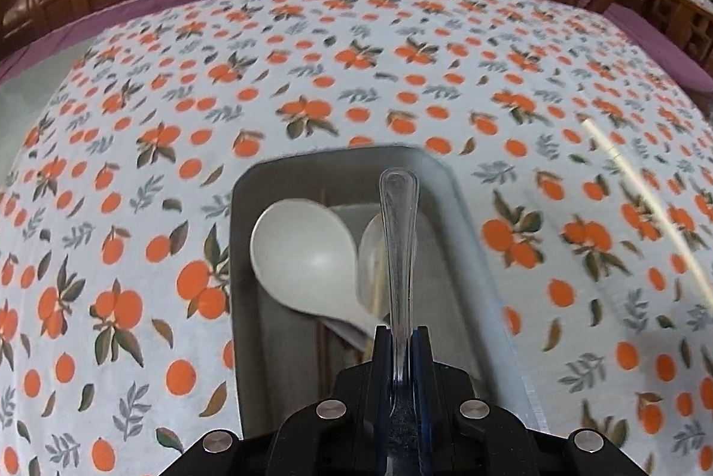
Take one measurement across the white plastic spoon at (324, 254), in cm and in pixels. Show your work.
Actual size ~ 5.4 cm
Opposite edges: (303, 312), (339, 218)
Apparent size = sqrt((339 - 303)**2 + (312 - 218)**2) = 101 px
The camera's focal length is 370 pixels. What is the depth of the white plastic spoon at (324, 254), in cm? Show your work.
Distance = focal length * actual size / apparent size = 370 * 5.4 / 101 = 19.8 cm
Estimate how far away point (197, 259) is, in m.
0.22
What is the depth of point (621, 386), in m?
0.20
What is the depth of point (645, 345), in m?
0.22
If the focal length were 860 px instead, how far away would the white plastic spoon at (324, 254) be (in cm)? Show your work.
Distance = focal length * actual size / apparent size = 860 * 5.4 / 101 = 46.0 cm
